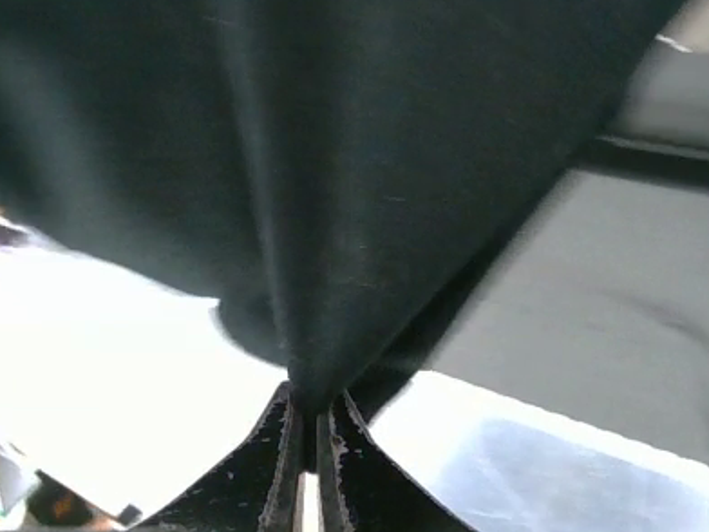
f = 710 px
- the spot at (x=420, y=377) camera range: 330mm
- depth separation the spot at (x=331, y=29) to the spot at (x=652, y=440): 118mm
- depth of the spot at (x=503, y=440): 323mm
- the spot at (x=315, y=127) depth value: 152mm
